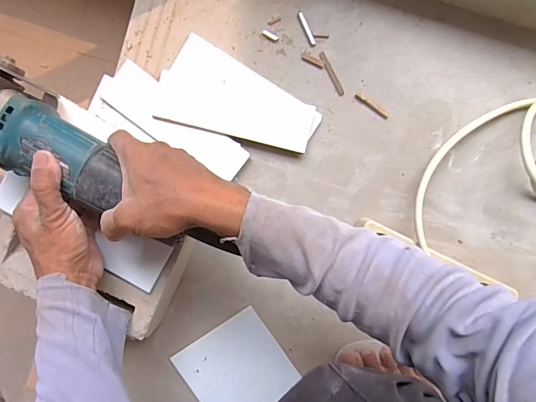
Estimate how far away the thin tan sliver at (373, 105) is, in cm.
48.3
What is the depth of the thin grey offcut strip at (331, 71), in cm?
48.3
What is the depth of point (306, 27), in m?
0.48
